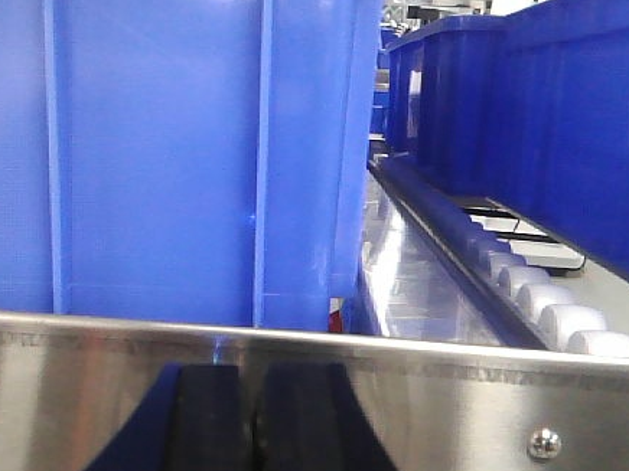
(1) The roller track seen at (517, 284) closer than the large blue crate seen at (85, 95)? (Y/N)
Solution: N.
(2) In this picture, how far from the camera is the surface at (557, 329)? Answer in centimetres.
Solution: 30.0 centimetres from the camera.
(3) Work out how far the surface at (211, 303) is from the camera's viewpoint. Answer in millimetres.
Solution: About 245 millimetres.
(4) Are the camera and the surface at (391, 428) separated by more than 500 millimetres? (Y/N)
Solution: N.
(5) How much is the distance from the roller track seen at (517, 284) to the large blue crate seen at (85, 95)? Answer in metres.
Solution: It comes to 0.243 metres.
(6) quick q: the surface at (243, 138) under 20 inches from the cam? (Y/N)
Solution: Y.
